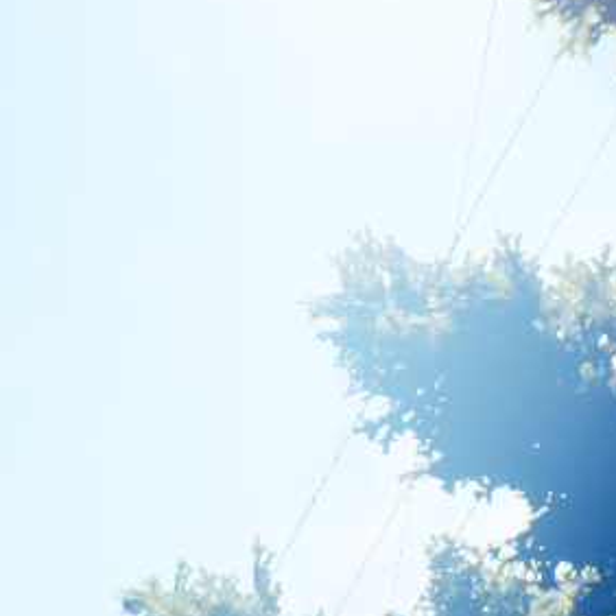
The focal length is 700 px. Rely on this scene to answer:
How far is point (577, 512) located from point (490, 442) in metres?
1.74

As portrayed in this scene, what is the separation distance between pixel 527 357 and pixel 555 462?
141cm

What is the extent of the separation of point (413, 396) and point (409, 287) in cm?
144

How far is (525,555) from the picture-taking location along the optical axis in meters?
7.33

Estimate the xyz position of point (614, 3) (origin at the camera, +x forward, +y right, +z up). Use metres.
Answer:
(8.47, 3.72, 3.66)

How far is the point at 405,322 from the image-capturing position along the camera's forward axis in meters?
7.41

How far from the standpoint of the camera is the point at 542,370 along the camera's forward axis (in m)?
7.59

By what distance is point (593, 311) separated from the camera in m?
6.51

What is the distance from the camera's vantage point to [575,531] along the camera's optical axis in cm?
602

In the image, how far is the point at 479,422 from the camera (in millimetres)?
7500

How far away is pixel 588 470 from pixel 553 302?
2.08 m

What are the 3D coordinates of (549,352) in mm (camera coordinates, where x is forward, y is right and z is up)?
(6835, 2379, -453)

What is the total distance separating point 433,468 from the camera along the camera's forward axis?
7854 millimetres

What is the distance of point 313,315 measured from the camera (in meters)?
9.30

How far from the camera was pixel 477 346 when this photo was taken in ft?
25.3

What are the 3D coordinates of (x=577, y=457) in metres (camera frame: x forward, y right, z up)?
(6.64, 2.59, -1.44)
